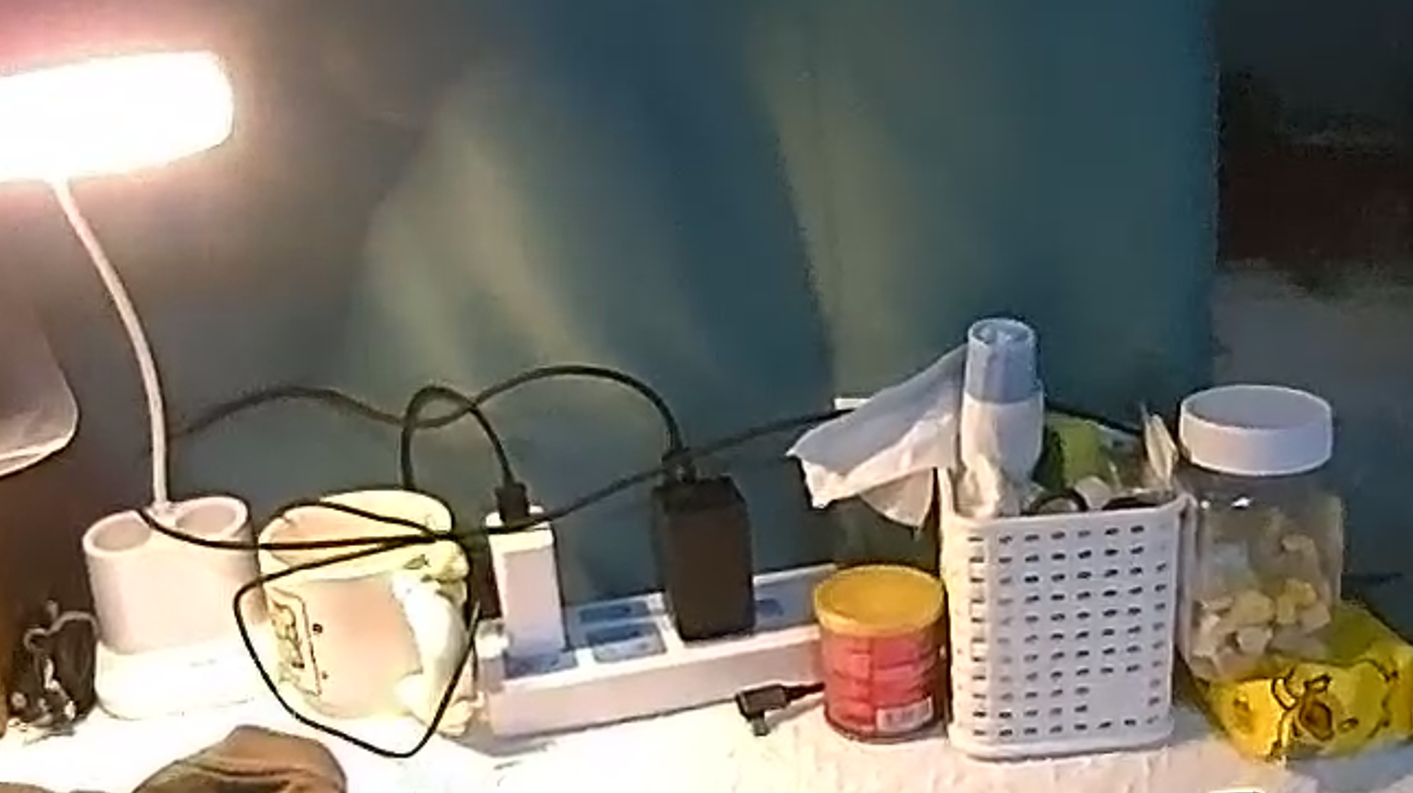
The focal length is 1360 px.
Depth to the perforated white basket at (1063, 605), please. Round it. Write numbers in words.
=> fifty-four centimetres
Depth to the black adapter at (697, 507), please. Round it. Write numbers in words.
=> sixty-one centimetres
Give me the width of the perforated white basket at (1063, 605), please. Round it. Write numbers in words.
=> nine centimetres
